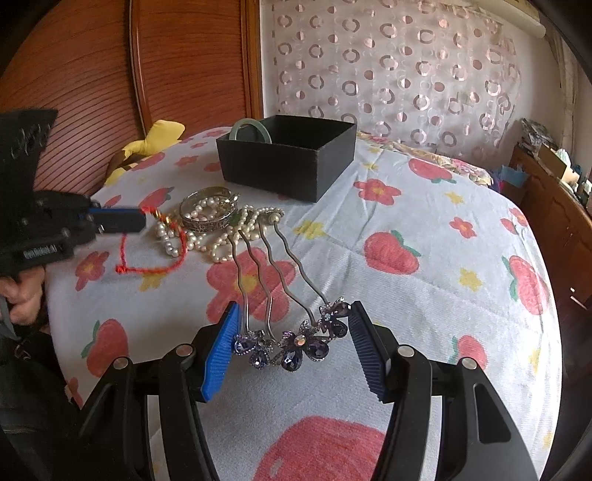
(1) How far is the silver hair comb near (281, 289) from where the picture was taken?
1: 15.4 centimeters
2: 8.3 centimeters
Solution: 1
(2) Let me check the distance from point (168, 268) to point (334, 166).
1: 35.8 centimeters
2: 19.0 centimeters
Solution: 2
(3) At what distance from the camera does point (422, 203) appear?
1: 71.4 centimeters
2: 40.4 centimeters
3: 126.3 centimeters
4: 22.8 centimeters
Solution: 4
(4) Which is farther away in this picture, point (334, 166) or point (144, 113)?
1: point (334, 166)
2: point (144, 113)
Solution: 2
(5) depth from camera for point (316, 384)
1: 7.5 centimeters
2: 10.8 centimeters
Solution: 2
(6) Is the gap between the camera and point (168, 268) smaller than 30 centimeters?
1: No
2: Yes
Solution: 2
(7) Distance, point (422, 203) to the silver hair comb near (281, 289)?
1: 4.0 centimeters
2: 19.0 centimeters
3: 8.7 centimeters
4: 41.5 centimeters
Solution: 2
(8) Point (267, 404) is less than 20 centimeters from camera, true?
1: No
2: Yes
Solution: 2
